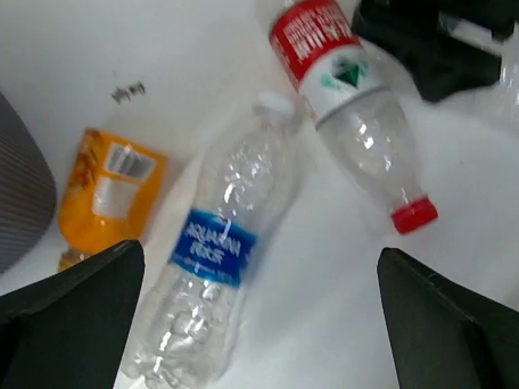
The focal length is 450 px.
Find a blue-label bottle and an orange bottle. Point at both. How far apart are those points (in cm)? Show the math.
Blue-label bottle: pixel (215, 256), depth: about 29.7 cm
Orange bottle: pixel (112, 196), depth: about 31.1 cm
Difference in the image plane: about 8.4 cm
Depth difference = 31.1 - 29.7 = 1.4 cm
Distance = sqrt(difference in the image plane^2 + depth difference^2) = sqrt(8.4^2 + 1.4^2) = 8.5 cm
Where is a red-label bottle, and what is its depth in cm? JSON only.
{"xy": [351, 98], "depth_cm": 31.7}
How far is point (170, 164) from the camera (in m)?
0.375
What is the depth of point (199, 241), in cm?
29.8
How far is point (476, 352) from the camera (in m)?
0.076
